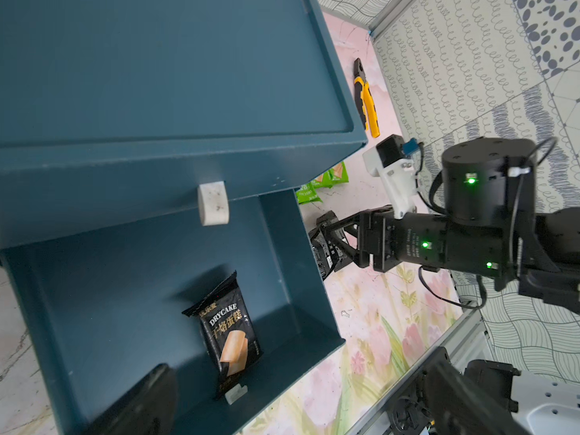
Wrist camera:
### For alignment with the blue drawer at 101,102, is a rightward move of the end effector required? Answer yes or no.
No.

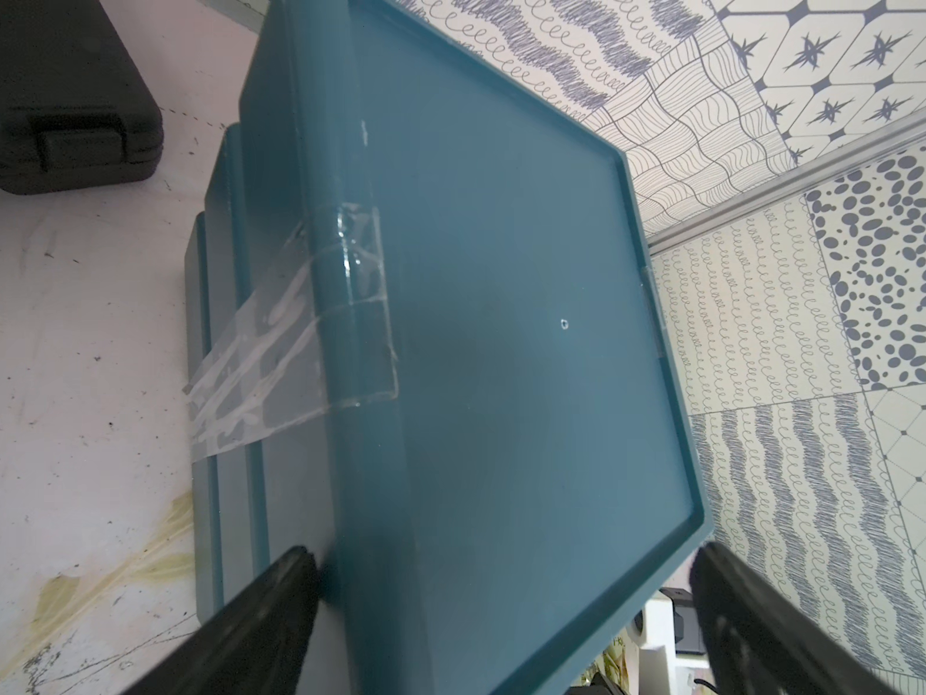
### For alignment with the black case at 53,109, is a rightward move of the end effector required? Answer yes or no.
No.

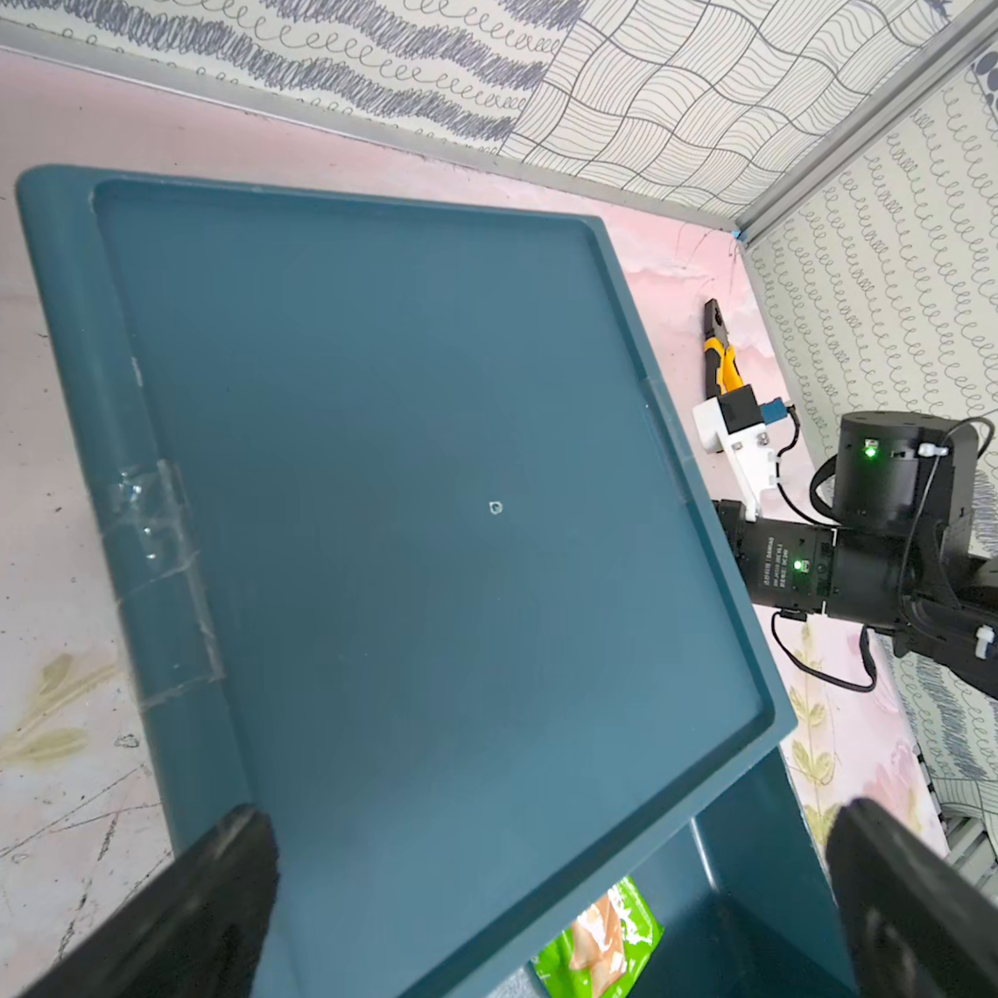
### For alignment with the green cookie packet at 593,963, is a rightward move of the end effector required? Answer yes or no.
Yes.

